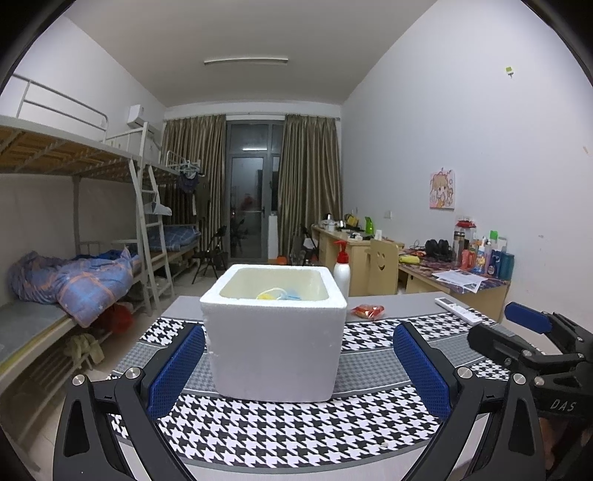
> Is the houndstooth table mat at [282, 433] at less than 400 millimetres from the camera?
Yep.
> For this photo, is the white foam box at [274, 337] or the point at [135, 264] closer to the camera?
The white foam box at [274, 337].
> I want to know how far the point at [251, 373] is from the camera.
26.6 centimetres.
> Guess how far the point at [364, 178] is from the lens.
296.1 centimetres.
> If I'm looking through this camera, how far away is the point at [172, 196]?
353.7 centimetres.
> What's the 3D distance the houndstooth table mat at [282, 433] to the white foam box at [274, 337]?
13.3 centimetres.
